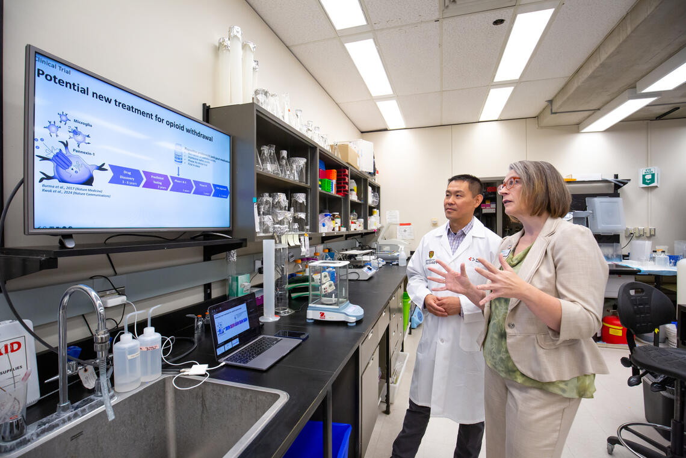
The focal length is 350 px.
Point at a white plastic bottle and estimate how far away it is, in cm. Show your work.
Pixel: (127, 360)
Endpoints: (126, 390), (129, 313)
Apparent span = √((129 - 126)² + (390 - 313)²) = 77 px
Actual span ≈ 22.5 cm
Distance = focal length × actual span / apparent span = 350 × 22.5 / 77 = 102.3 cm
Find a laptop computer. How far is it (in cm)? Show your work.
Pixel: (245, 335)
Endpoints: (210, 306), (275, 361)
Apparent span = √((275 - 210)² + (361 - 306)²) = 85 px
Actual span ≈ 31.0 cm
Distance = focal length × actual span / apparent span = 350 × 31.0 / 85 = 127.6 cm
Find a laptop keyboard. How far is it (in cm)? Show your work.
Pixel: (253, 350)
Endpoints: (227, 360), (280, 339)
Apparent span = √((280 - 227)² + (360 - 339)²) = 57 px
Actual span ≈ 20.6 cm
Distance = focal length × actual span / apparent span = 350 × 20.6 / 57 = 126.5 cm
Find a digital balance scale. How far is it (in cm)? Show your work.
Pixel: (331, 293)
Endpoints: (321, 260), (339, 321)
Apparent span = √((339 - 321)² + (321 - 260)²) = 64 px
Actual span ≈ 30.6 cm
Distance = focal length × actual span / apparent span = 350 × 30.6 / 64 = 167.3 cm
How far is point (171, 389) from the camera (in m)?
1.082
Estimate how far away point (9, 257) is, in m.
0.934
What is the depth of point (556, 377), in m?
1.100
